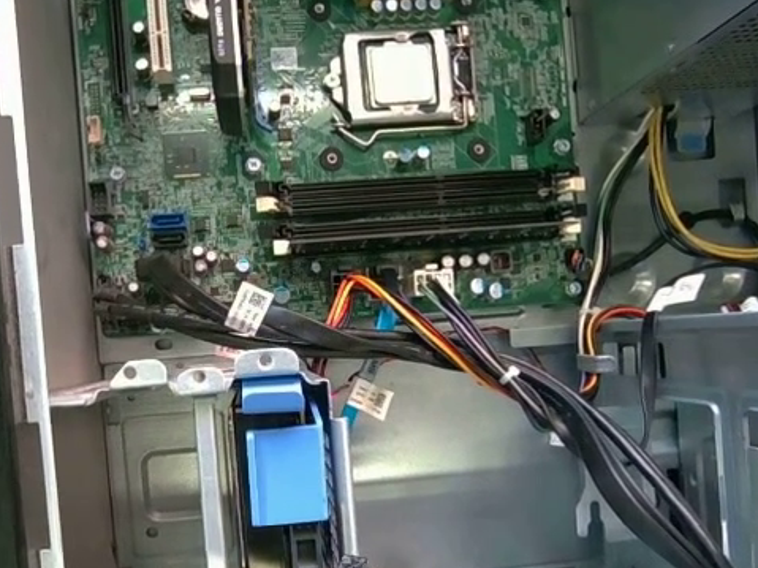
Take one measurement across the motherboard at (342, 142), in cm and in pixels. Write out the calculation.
Real size ≈ 24.7 cm
Edges: (86, 142), (572, 142)
Size in the image = 572 - 86 = 486 px
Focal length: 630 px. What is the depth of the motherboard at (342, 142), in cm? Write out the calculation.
Distance from the camera = focal length × real size / size in the image = 630 × 24.7 / 486 = 32.0 cm
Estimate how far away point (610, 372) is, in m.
0.30
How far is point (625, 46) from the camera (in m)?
0.29
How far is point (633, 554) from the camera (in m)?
0.31
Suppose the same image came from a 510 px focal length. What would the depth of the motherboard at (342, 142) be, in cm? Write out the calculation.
Distance from the camera = focal length × real size / size in the image = 510 × 24.7 / 486 = 25.9 cm
